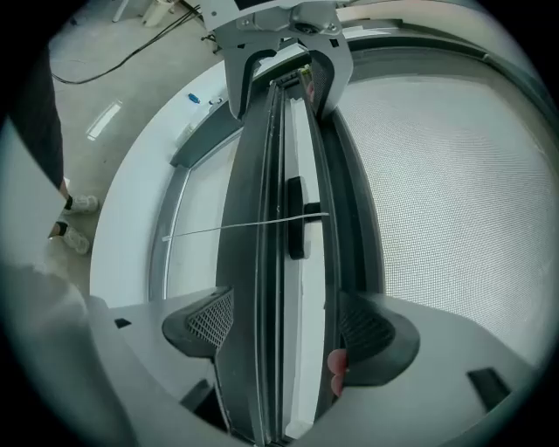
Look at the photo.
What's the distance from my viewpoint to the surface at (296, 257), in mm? ~160 mm.
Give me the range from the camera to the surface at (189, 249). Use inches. ~17.9 in.
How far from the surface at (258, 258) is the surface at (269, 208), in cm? ~5.6 cm.
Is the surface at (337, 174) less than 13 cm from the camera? Yep.
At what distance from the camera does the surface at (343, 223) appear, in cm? ~8.7 cm.
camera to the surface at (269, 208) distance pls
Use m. ~0.143 m.
